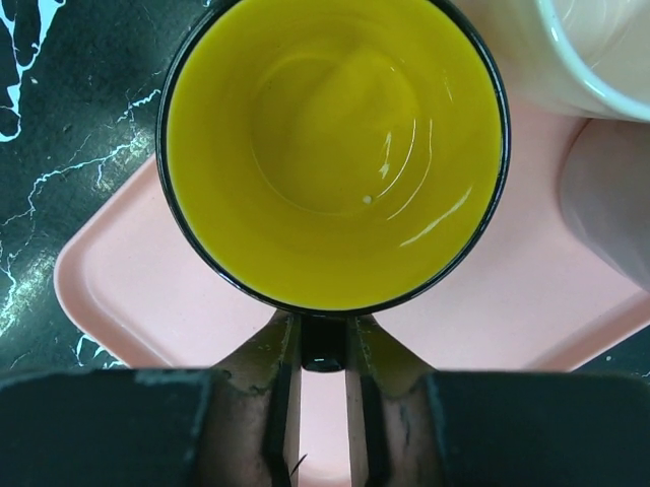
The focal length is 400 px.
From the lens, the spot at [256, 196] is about 13.9 centimetres away.
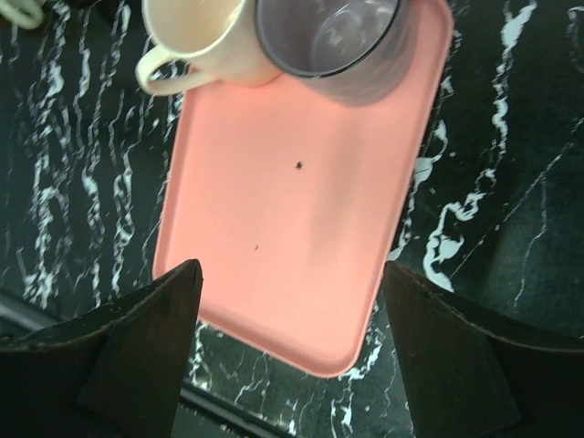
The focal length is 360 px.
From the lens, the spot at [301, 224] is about 30.6 centimetres away.
